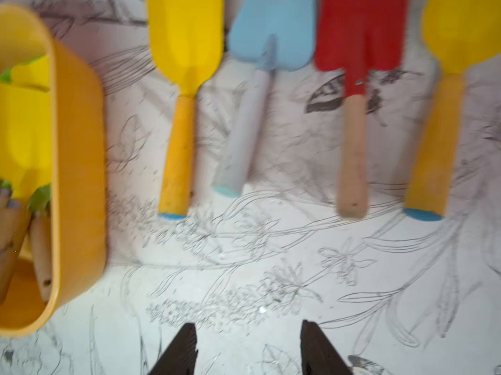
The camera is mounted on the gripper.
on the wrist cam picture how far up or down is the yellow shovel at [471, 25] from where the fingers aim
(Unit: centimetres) up: 11.8
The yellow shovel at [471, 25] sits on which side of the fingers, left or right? right
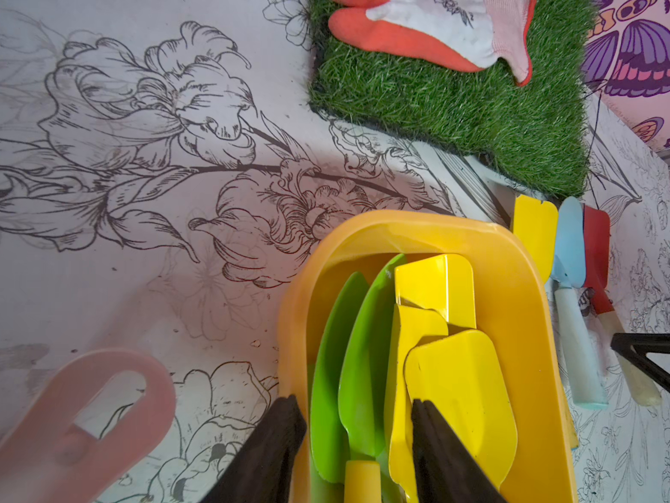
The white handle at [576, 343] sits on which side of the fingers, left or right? right
